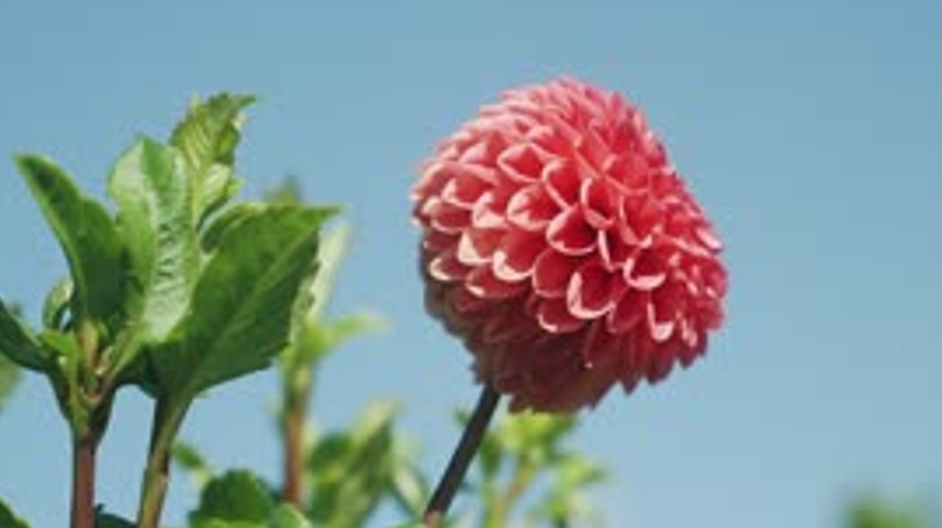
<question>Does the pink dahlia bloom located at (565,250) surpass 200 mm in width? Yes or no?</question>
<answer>No.</answer>
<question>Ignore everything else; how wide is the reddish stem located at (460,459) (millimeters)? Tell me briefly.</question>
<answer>Roughly 5 mm.</answer>
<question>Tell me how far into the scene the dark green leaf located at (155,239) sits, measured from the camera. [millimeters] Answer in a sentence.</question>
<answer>It's about 694 mm away.</answer>
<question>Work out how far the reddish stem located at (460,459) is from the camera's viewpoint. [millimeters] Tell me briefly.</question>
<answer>About 748 mm from the camera.</answer>
